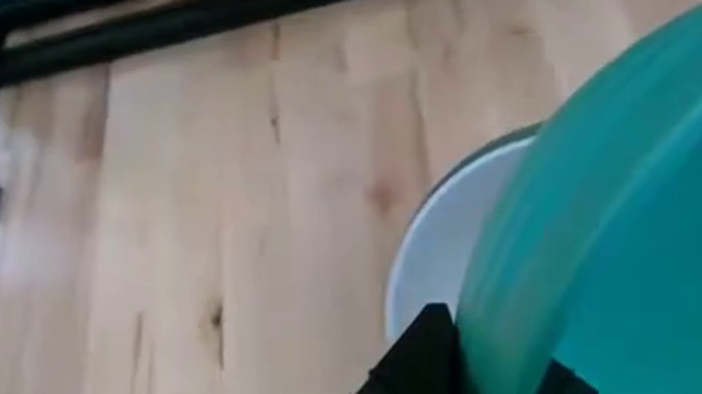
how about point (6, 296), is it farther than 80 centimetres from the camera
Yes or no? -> No.
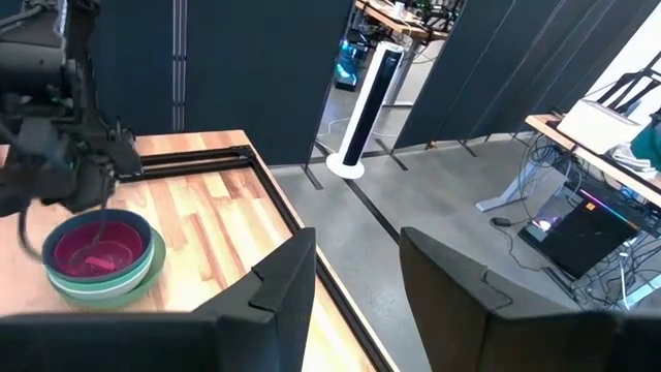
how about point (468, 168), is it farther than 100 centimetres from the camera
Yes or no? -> Yes.
